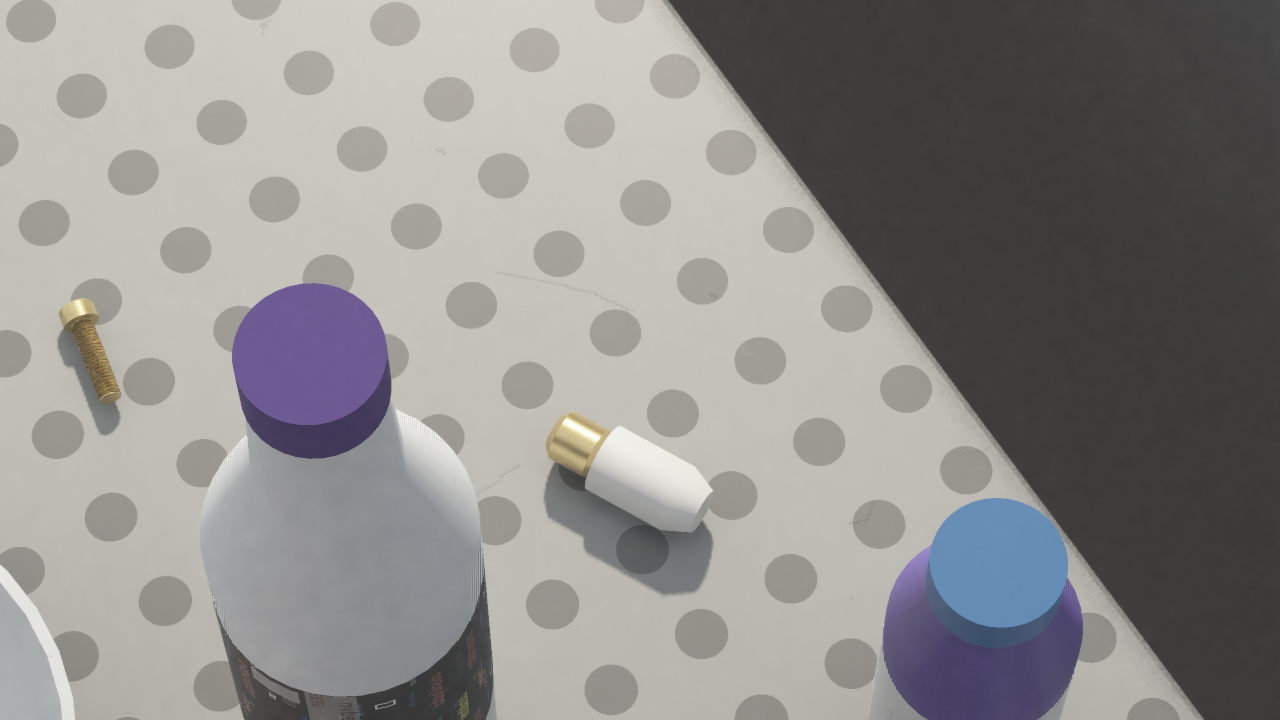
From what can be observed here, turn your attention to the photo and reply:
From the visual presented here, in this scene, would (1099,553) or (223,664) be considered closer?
(223,664)

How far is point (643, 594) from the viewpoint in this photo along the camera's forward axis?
1018 mm

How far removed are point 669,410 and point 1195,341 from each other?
0.22 meters

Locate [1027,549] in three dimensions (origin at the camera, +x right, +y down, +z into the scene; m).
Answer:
(0.084, 0.041, 0.887)

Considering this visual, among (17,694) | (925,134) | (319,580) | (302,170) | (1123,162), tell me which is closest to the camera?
(319,580)

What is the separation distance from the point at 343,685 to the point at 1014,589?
0.478 feet

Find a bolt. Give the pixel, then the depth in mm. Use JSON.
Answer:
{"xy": [90, 347], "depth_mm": 1037}

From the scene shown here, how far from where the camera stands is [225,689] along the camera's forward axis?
1008mm

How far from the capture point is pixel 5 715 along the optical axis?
99.1 centimetres

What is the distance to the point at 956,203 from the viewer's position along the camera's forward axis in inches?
51.82

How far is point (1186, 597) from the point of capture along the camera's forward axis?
52.01 inches

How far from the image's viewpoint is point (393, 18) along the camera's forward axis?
1.08 metres

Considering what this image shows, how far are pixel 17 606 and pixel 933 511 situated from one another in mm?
228

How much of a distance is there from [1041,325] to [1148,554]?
8.7 centimetres

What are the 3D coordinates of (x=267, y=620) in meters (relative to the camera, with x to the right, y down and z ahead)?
(-0.078, 0.055, 0.861)

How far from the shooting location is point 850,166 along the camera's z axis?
4.574ft

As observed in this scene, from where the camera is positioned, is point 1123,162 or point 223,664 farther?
point 1123,162

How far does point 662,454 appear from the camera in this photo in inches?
40.00
